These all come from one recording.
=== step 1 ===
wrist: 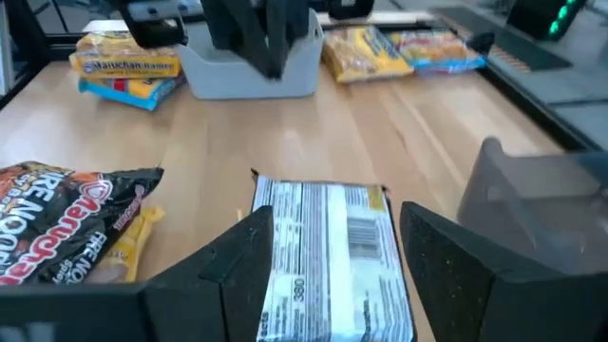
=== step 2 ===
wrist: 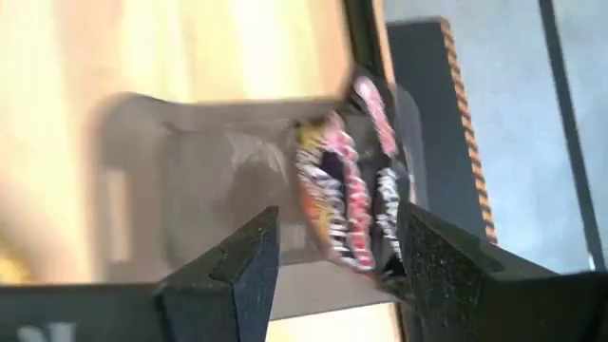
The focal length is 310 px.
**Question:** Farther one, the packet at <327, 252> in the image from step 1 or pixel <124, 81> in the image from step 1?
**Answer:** pixel <124, 81> in the image from step 1

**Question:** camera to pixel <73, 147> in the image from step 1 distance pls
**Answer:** about 0.358 metres

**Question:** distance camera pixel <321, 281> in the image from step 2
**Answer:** about 0.260 metres

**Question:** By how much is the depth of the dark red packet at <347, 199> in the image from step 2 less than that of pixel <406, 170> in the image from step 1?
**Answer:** 0.153 metres

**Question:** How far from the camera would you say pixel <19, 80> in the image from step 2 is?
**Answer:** about 0.234 metres

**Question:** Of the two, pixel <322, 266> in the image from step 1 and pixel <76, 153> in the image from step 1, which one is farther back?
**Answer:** pixel <76, 153> in the image from step 1

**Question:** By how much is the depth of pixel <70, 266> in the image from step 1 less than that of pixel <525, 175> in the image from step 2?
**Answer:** 1.054 metres

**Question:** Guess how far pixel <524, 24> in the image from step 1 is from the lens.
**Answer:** about 2.853 metres

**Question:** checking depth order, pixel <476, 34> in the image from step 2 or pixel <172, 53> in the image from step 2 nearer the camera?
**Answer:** pixel <172, 53> in the image from step 2

